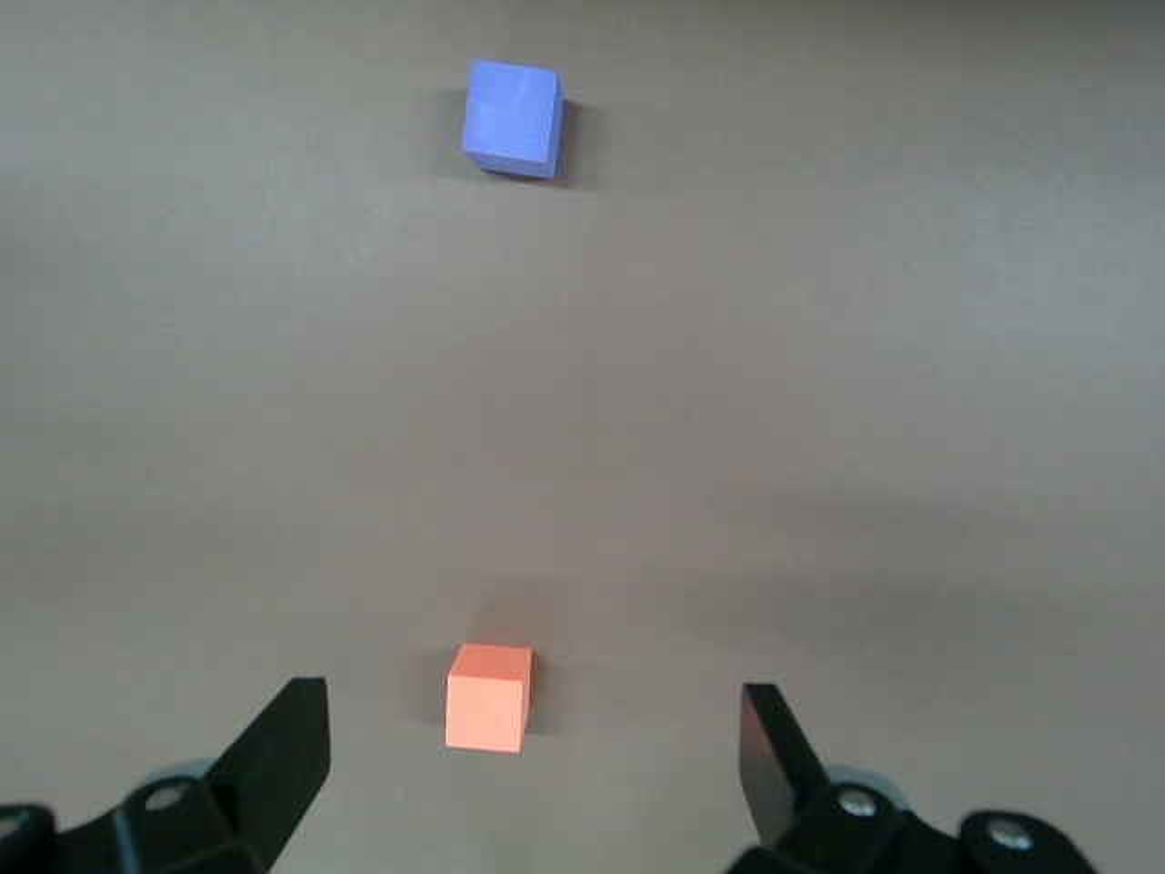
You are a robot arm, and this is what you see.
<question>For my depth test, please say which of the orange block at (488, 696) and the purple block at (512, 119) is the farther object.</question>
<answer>orange block</answer>
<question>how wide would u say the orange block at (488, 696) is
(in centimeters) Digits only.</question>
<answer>6.6</answer>
